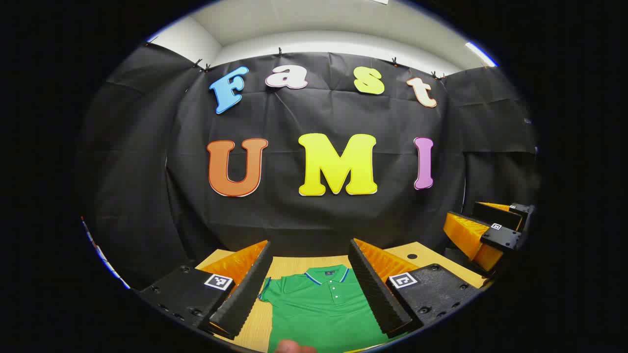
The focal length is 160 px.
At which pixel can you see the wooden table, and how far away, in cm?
[294, 267], 55.2 cm

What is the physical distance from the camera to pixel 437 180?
2.081ft

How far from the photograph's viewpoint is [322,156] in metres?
0.625

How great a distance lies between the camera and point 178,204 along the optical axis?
0.560m

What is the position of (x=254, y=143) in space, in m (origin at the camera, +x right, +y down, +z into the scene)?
(-0.250, -0.178, 0.630)

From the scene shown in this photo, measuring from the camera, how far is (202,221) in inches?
23.40

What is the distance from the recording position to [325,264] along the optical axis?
0.572 m

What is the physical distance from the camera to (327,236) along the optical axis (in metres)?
0.621

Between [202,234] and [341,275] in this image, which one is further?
[202,234]

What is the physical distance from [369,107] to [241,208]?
0.784 m

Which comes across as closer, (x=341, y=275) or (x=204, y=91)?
(x=341, y=275)

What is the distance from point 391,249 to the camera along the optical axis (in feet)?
2.020

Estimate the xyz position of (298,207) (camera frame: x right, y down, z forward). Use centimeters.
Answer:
(-5.4, 12.6, 61.8)

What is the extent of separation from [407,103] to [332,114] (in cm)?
45.6

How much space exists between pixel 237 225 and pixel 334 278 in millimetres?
469

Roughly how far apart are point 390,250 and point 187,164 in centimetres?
108.1

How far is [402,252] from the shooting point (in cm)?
57.2
